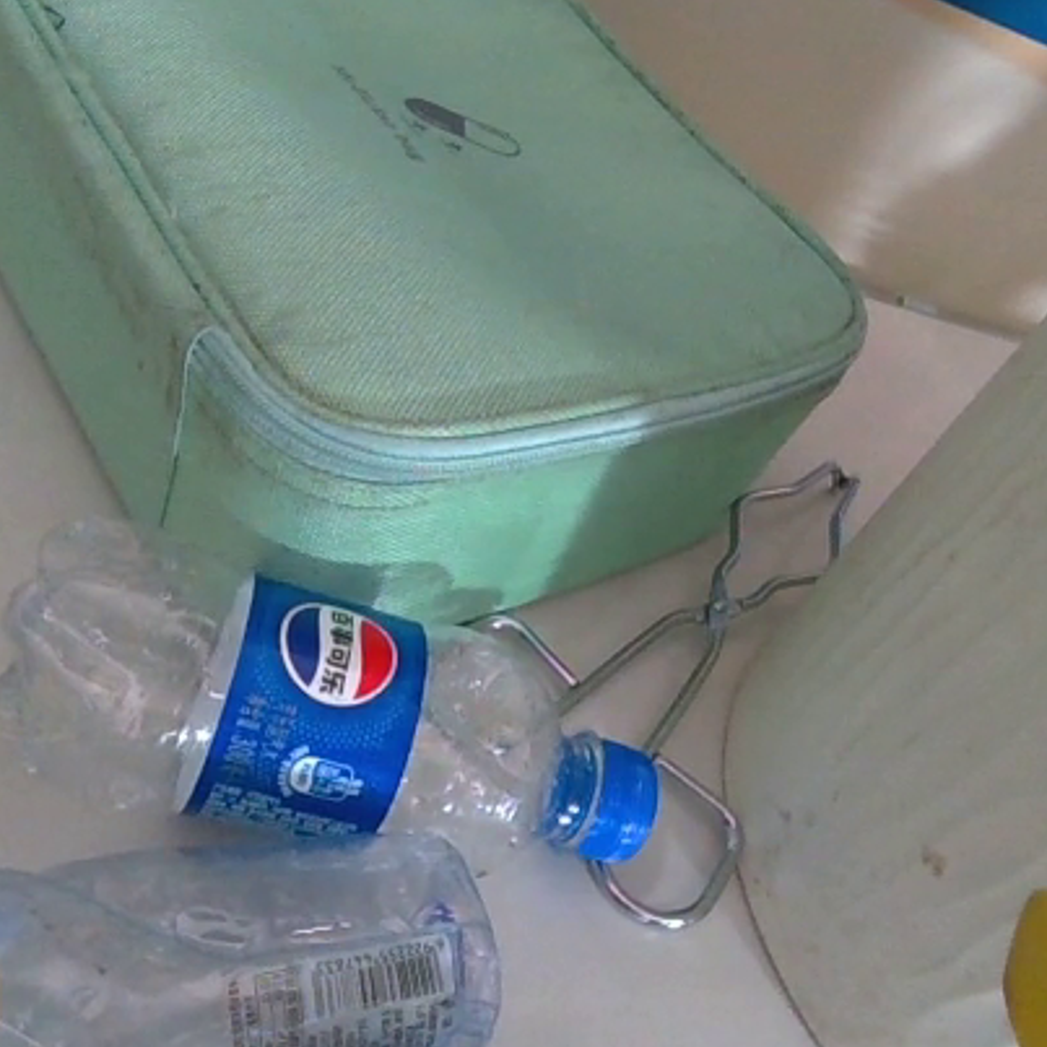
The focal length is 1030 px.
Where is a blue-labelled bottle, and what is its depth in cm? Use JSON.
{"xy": [183, 684], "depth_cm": 20.6}
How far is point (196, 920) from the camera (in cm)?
18.3
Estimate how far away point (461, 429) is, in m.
0.228
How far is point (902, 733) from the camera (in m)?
0.235
